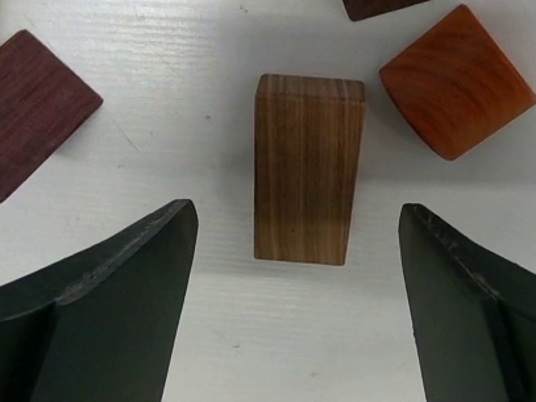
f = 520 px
When packing items in order from the camera's right side to its left side, would the gripper be packed after the reddish-orange wooden cube at pixel (460, 85)?
A. no
B. yes
B.
In a photo editor, should I drag the reddish-orange wooden cube at pixel (460, 85) left or right to bring it horizontally closer to the striped brown wooden block at pixel (310, 166)?
A. right
B. left
B.
When a scanner sweeps this picture from top to bottom, does it reach the reddish-orange wooden cube at pixel (460, 85) earlier than the striped brown wooden block at pixel (310, 166)?
A. yes
B. no
A.
